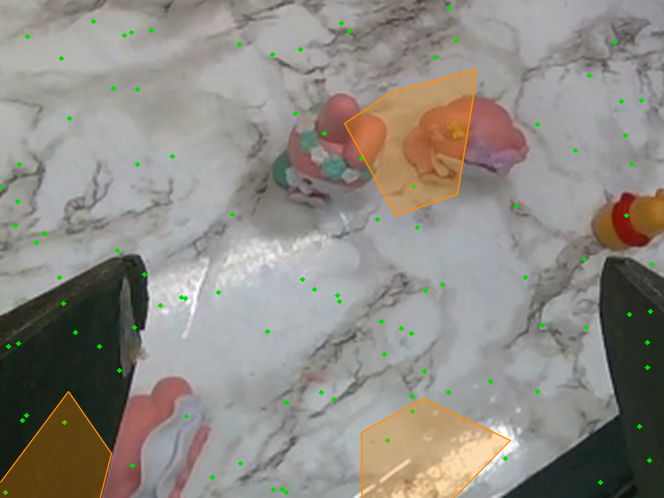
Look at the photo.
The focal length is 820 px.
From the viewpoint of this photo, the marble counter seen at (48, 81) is 37 cm away.
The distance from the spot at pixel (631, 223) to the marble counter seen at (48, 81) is 31 cm.
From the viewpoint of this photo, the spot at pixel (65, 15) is 38 cm away.
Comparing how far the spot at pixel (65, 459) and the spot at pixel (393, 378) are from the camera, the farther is the spot at pixel (393, 378).
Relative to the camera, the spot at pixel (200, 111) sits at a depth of 40 cm.
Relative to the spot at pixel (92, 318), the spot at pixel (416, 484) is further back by 25 cm.
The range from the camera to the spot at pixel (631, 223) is 44 cm.
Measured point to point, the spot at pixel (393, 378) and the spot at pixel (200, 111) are 16 cm apart.
